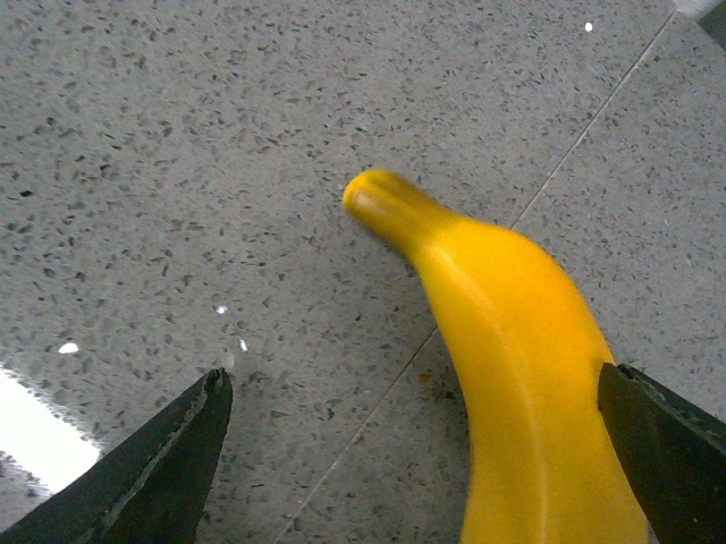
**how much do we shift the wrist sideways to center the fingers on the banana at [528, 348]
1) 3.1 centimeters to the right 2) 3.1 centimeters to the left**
1)

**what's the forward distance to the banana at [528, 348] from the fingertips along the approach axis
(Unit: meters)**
0.008 meters

